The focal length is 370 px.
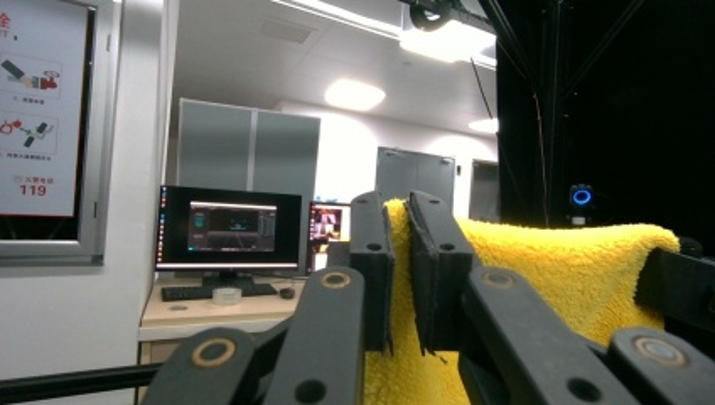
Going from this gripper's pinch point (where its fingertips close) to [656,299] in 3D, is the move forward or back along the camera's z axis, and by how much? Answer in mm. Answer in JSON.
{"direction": "forward", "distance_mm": 23}

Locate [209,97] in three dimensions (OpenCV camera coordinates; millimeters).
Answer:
(-1786, -1275, 4399)

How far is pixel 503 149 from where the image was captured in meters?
1.43

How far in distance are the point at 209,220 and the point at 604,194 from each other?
1.58 meters

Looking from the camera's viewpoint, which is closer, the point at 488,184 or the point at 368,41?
the point at 368,41

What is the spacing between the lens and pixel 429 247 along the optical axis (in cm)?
8.2

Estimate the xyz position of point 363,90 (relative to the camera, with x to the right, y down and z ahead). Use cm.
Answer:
(6.4, -133.9, 435.9)

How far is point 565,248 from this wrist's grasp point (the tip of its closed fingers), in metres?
0.07

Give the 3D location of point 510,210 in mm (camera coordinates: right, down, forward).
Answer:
(599, 29, 1439)

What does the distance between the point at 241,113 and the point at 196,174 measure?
1.251 ft

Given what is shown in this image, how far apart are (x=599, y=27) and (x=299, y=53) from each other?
107.38 inches

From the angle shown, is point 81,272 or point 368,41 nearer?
point 81,272

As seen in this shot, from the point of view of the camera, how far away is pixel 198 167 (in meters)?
1.77

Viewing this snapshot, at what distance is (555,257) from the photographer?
126 millimetres

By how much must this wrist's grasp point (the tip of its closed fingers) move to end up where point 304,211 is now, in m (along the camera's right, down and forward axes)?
(-0.271, 0.036, 1.673)

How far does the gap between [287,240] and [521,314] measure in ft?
5.63

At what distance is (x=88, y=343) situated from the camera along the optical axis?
3.433 ft

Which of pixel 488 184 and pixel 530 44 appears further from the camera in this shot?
pixel 488 184

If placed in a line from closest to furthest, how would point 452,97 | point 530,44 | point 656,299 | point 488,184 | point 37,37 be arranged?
point 656,299 → point 37,37 → point 530,44 → point 452,97 → point 488,184

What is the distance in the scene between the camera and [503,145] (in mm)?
1433

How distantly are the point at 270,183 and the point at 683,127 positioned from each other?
1.68 m

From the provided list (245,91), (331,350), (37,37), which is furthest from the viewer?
(245,91)

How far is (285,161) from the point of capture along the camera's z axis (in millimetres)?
1962

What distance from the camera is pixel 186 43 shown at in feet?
10.55

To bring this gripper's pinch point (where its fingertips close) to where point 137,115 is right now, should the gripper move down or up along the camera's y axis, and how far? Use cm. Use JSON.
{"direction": "up", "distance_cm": 27.2}

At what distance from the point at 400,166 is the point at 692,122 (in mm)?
4365

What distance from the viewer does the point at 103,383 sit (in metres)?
0.81
